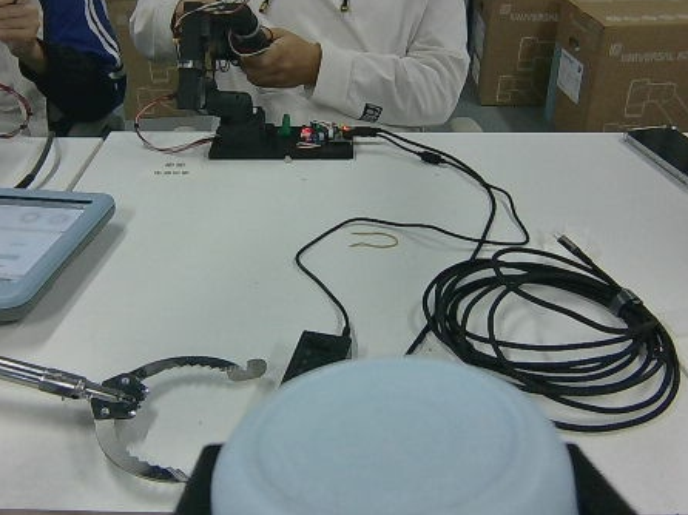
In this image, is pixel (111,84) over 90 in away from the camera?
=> nope
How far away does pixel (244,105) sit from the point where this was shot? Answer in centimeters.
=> Estimated at 94.9 cm.
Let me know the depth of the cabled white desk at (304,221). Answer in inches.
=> Close to 32.9 in.
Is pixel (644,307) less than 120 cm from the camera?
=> yep
